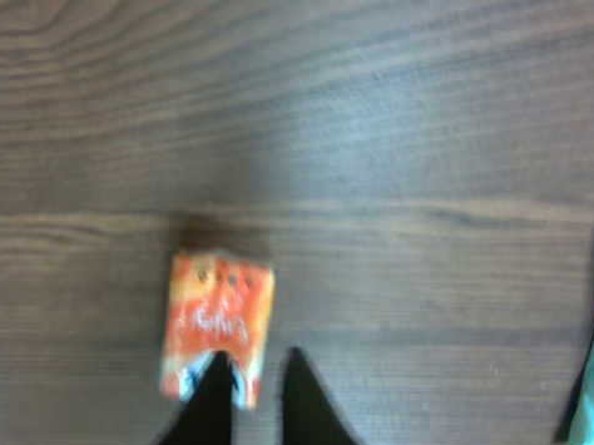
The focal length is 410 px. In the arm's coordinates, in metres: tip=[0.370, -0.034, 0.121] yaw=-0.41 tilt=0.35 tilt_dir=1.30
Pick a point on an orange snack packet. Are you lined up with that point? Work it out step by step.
Orange snack packet: pixel (222, 286)
Where the gripper would land: (259, 272)
Offset right in the picture ≈ -0.018 m
Offset up in the picture ≈ -0.008 m
Picture right, in the arm's axes = (cos(yaw), sin(yaw)) = (cos(-0.41), sin(-0.41)) = (0.917, -0.399)
Picture up, in the arm's axes = (-sin(yaw), cos(yaw)) = (0.399, 0.917)
Move = offset right × picture right + offset up × picture up = -0.018 × (0.917, -0.399) + (-0.008) × (0.399, 0.917) = (-0.020, 0.000) m
Goal = tip + move = (0.370, -0.034) + (-0.020, 0.000) = (0.350, -0.034) m
Distance to move = √((-0.020)² + 0.000²) = 0.02000 m
Lined up (within 0.02 m)? 0.02000 ≥ 0.02, so no
